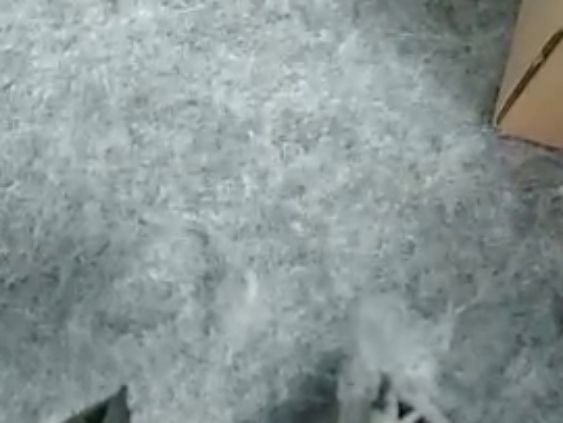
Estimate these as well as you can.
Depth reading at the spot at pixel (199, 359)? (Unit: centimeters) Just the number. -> 19.7
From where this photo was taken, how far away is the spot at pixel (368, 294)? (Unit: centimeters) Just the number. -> 20.5
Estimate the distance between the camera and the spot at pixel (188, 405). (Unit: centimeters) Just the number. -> 19.4
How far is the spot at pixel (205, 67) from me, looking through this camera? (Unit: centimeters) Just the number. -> 21.9
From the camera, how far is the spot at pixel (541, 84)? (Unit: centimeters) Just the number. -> 19.4
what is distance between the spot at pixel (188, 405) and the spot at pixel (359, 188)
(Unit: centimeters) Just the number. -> 6.1
